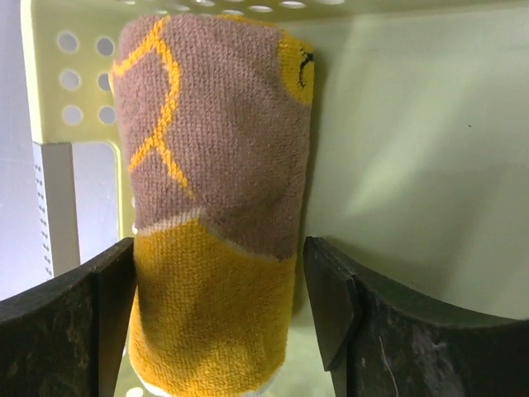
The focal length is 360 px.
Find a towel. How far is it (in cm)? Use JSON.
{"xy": [213, 74], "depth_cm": 11.2}
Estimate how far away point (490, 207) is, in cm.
11.0
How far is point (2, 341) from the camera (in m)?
0.061
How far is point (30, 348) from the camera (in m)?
0.070
